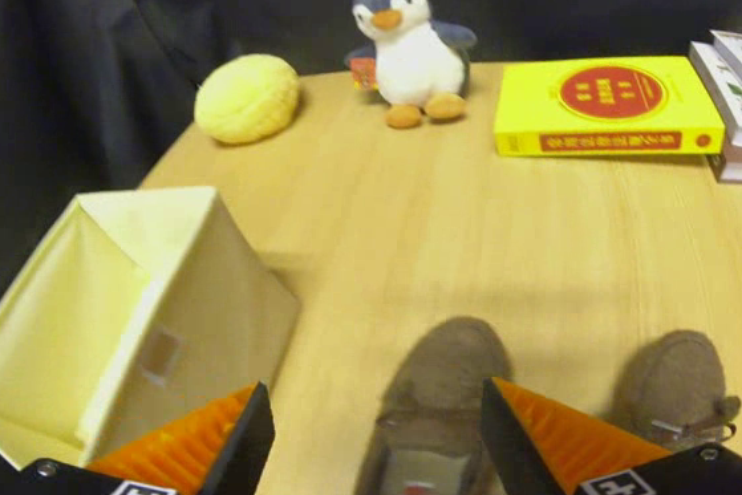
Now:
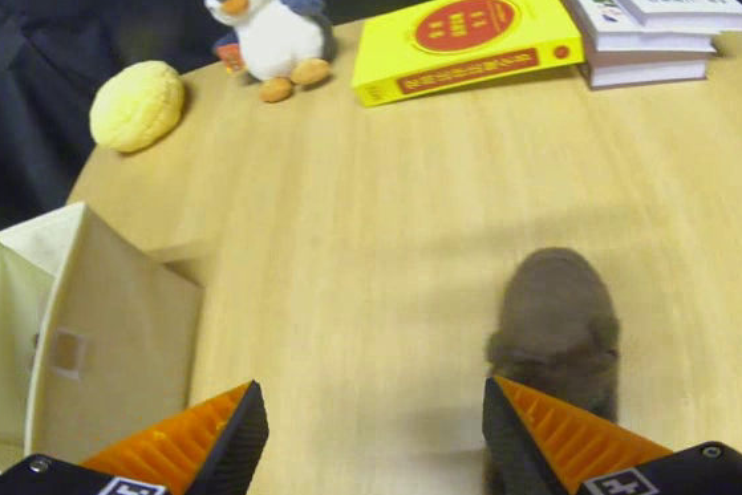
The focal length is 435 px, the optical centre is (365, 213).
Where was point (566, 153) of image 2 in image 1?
[690, 237]
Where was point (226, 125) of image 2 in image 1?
[343, 140]
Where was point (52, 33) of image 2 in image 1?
[163, 4]
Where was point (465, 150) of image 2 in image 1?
[599, 217]
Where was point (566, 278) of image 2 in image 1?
[698, 359]
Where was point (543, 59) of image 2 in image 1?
[685, 144]
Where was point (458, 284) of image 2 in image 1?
[580, 352]
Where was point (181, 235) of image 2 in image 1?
[279, 242]
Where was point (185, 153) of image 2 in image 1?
[293, 158]
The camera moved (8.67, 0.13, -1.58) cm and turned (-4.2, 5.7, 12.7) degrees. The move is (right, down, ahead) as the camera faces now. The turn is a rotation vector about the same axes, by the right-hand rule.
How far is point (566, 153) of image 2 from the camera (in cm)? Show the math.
Same point in image 1: (690, 237)
Lens distortion: too large to triangulate
Estimated depth ≈ 38.7 cm
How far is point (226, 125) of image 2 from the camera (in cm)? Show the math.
Same point in image 1: (343, 140)
Lens distortion: too large to triangulate
Estimated depth ≈ 60.9 cm
